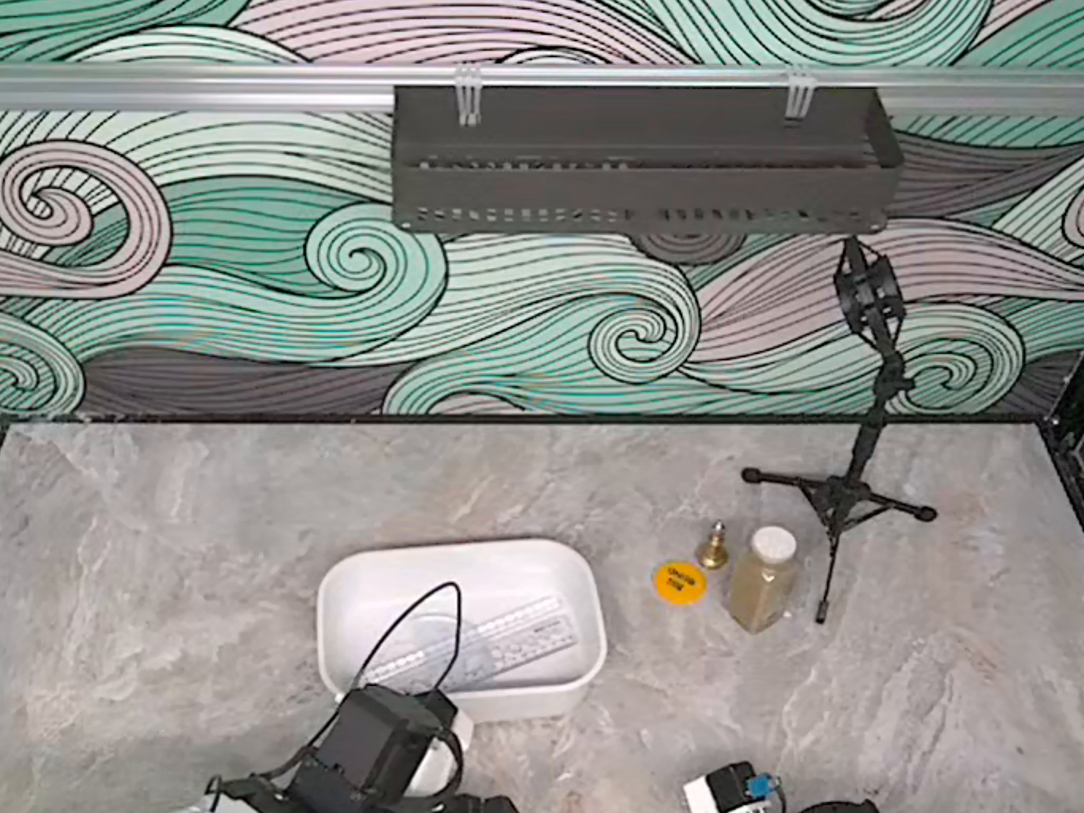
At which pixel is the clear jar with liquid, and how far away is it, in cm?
(762, 585), 100.5 cm
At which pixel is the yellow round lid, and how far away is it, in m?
(675, 581), 1.099 m
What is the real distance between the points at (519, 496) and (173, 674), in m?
0.382
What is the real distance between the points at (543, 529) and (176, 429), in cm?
41.0
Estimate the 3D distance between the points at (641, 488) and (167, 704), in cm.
51.2
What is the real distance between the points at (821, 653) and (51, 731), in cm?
68.8
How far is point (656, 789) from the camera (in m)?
0.964
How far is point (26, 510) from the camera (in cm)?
116.3
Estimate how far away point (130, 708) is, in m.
1.022
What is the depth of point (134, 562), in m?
1.111
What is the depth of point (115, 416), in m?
1.277
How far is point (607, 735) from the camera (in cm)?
100.0
